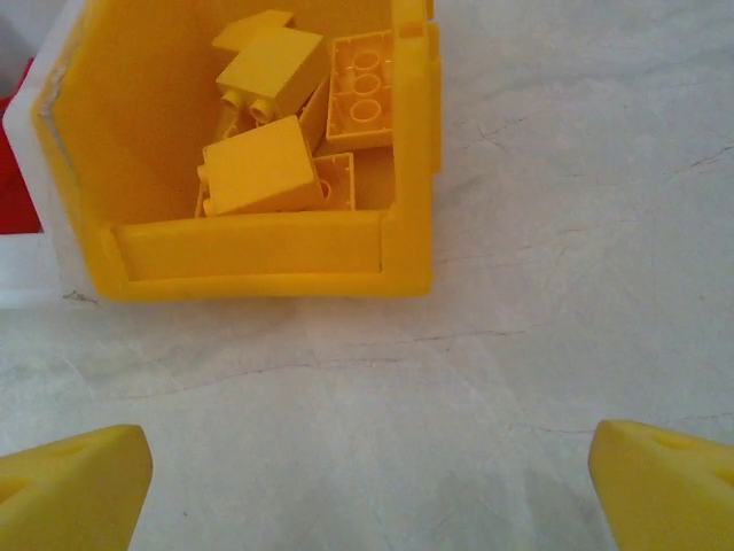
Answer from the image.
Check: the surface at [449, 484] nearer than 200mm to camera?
Yes.
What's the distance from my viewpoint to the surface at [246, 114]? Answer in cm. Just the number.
19.5
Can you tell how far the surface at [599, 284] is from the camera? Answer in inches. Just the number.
6.4
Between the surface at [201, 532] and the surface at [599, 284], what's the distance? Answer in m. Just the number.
0.162
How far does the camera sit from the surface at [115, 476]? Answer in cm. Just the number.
8.2
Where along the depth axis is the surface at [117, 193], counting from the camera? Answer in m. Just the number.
0.153
